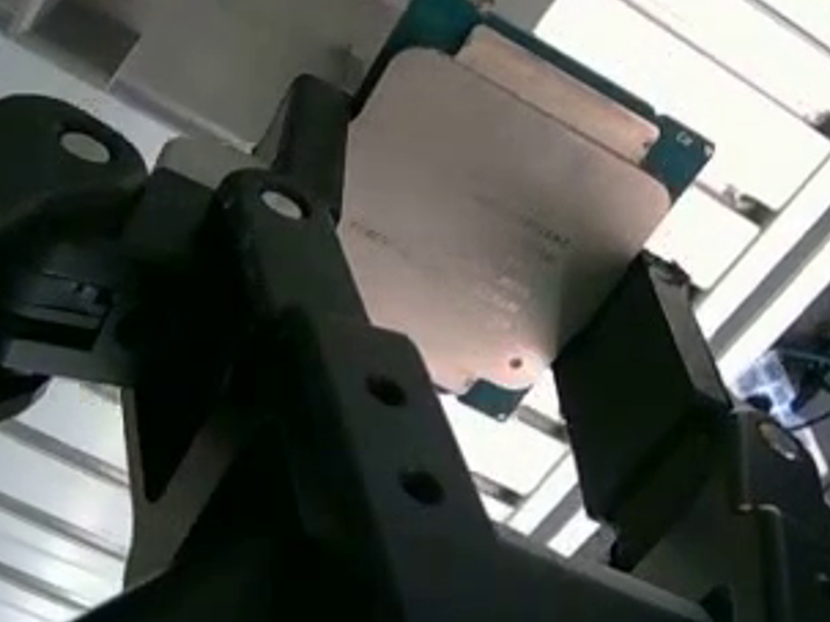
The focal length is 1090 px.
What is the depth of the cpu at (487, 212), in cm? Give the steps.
Actual span: about 4.2 cm
Edge pixels: (348, 129), (611, 287)
Span in the image = sqrt((611 - 348)^2 + (287 - 129)^2) = 307 px
Depth = focal length * actual span / span in the image = 1090 * 4.2 / 307 = 14.9 cm
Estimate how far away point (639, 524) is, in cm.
12.3
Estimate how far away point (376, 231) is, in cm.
14.3
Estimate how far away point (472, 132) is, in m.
0.14
